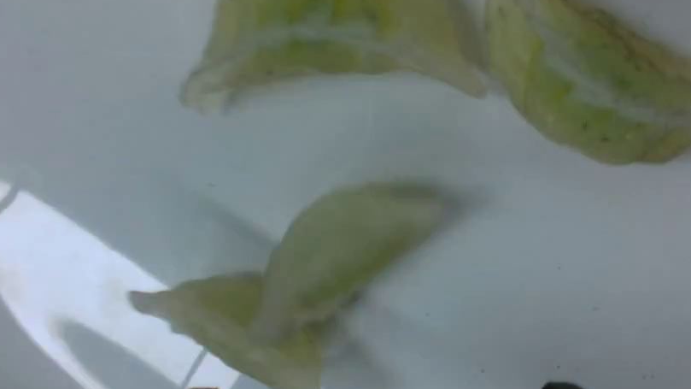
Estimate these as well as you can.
Find a blurred pale green dumpling and give the pixel.

(301, 280)

pixel (34, 110) further than 4 inches from cam

Yes

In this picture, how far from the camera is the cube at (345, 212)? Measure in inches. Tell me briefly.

No cube in view, so I can't say.

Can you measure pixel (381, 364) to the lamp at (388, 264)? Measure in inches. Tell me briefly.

I can't spot any lamp.

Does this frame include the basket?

No

How far are pixel (228, 296) and pixel (313, 313) from each other? Measure in inches. Tell me briefly.

Around 0.9 inches.

